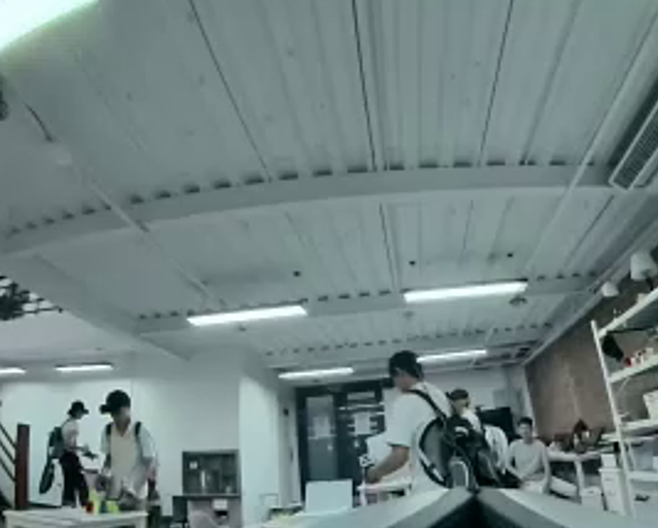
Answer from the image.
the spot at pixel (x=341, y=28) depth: 1.8 m.
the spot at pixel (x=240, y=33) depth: 1.8 m.
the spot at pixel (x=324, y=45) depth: 1.8 m.
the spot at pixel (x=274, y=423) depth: 5.3 m.
